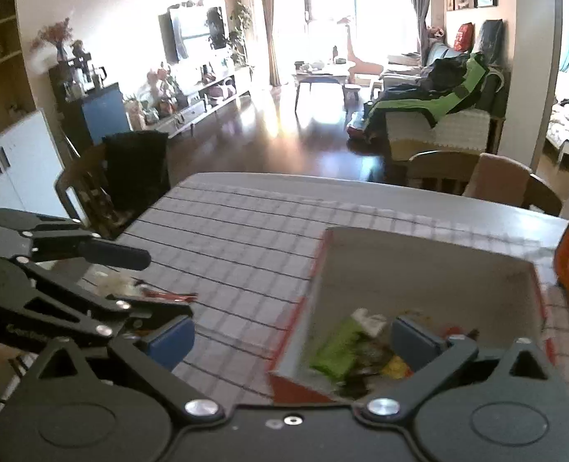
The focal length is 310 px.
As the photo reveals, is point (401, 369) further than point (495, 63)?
No

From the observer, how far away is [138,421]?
0.045 metres

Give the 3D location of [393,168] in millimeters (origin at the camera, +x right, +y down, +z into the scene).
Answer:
(765, -448, 2052)

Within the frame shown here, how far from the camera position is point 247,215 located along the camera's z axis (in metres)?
0.603

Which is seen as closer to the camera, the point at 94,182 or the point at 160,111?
the point at 94,182

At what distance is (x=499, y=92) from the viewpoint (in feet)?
4.870

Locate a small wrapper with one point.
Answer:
[135, 290]

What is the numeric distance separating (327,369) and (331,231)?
167mm

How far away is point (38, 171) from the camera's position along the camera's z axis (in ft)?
4.901

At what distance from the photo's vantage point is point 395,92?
1.690m

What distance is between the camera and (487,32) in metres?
1.466

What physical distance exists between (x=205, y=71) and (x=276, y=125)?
1291 mm

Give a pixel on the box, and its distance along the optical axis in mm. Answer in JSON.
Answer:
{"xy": [425, 272], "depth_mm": 364}

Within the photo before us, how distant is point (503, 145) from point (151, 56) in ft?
10.849

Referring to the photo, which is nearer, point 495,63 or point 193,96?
point 495,63

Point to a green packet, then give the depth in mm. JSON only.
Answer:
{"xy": [338, 350], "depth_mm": 329}

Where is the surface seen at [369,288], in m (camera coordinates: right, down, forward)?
(0.118, 0.079, 0.411)

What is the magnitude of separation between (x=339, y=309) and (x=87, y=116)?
224.8cm

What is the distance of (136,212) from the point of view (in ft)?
4.057

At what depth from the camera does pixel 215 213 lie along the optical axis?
625 mm
